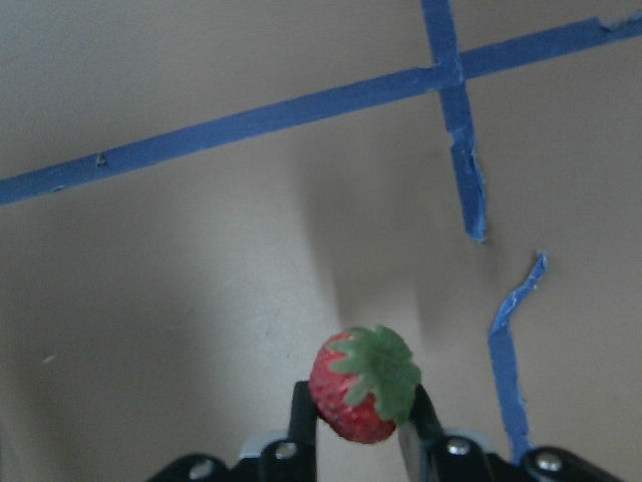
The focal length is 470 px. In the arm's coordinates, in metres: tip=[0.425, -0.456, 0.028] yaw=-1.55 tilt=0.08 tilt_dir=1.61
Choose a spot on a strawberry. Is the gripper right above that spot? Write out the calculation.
Strawberry: at (364, 376)
Going straight down, the gripper lands at: (357, 410)
Error right in the picture: about 0.002 m
Error up in the picture: about 0.024 m
Picture right, in the arm's axes = (cos(yaw), sin(yaw)) = (cos(-1.55), sin(-1.55)) = (0.021, -1.000)
Picture up, in the arm's axes = (-sin(yaw), cos(yaw)) = (1.000, 0.021)
Move = error right * picture right + error up * picture up = 0.002 * (0.021, -1.000) + 0.024 * (1.000, 0.021) = (0.024, -0.001) m
New position = tip + move = (0.425, -0.456) + (0.024, -0.001) = (0.449, -0.457) m
Length of the move = sqrt(0.024^2 + (-0.001)^2) = 0.024 m
Lined up (within 0.02 m)? 0.024 >= 0.02, so no
